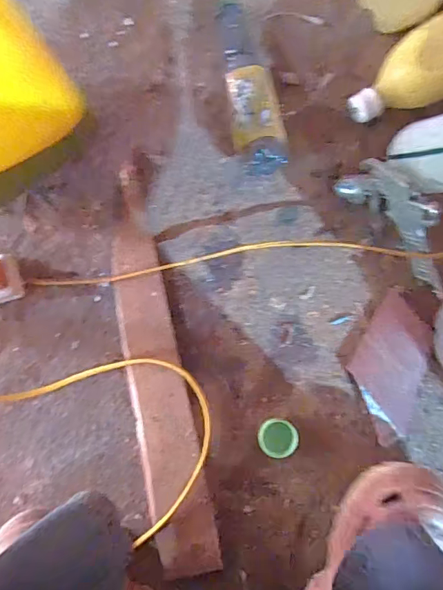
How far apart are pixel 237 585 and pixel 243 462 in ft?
0.467

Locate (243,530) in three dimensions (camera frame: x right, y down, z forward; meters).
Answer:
(0.025, 0.276, 0.516)

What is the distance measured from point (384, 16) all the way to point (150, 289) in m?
0.410

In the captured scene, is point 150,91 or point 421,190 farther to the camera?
point 150,91

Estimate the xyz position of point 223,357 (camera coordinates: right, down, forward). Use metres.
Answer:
(0.002, 0.074, 0.523)

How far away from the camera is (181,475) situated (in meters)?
0.502

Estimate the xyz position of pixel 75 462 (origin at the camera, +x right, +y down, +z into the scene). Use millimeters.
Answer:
(-170, 195, 517)

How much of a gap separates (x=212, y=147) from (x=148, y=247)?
0.143 meters

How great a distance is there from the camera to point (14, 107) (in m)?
0.355

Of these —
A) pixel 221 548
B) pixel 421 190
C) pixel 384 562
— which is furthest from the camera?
pixel 221 548

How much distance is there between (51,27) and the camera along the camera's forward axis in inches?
20.97

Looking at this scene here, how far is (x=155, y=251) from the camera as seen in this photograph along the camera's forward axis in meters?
0.526

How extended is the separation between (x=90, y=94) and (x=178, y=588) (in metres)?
0.586

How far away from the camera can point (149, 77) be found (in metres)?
0.537

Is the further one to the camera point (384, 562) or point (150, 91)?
point (150, 91)

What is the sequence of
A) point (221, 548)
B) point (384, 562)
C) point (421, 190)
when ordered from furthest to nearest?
point (221, 548), point (421, 190), point (384, 562)

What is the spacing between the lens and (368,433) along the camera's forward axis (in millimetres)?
519

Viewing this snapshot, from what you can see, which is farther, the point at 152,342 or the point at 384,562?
the point at 152,342

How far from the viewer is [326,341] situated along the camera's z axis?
529mm

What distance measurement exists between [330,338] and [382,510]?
0.620 ft

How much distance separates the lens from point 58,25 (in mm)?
534

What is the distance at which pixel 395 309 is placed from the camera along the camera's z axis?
52.0 cm

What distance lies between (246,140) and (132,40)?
201 mm
